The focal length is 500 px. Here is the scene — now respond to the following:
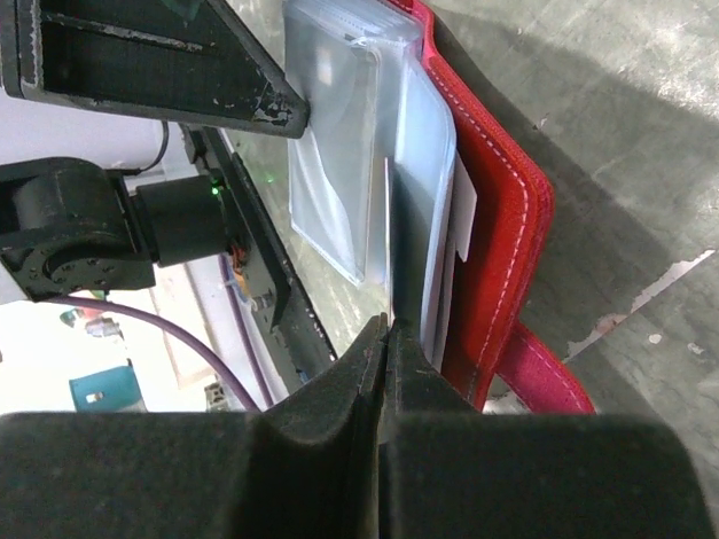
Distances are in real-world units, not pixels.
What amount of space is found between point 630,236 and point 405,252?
0.061 meters

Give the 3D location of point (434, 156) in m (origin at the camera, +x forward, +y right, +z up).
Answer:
(0.126, 0.019, 0.029)

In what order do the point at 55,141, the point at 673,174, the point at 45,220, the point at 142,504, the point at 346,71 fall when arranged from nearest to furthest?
the point at 142,504
the point at 673,174
the point at 346,71
the point at 45,220
the point at 55,141

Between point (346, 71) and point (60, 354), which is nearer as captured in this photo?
point (346, 71)

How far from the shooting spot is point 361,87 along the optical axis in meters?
0.151

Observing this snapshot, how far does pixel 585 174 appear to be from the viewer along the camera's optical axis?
0.373ft

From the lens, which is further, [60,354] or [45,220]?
[60,354]

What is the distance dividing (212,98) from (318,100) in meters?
0.035

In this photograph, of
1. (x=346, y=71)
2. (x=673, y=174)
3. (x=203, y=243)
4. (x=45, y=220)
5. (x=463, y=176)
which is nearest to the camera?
(x=673, y=174)

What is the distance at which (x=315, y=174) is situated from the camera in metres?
0.193

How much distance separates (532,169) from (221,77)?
0.116m

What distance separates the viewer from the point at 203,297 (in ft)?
2.264

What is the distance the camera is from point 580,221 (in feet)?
0.388

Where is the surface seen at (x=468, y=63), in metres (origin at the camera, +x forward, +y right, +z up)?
(0.139, 0.031, 0.059)

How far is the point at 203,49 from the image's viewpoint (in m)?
0.167

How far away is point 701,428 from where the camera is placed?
103 mm

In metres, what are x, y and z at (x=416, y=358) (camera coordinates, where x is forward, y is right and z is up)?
(0.107, 0.013, -0.019)

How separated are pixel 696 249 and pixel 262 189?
29.2cm

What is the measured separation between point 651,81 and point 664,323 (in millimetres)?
52

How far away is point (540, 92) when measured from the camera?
119 mm

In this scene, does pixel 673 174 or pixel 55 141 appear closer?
pixel 673 174

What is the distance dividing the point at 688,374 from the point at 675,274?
23 millimetres

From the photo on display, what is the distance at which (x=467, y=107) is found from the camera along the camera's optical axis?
0.115 m
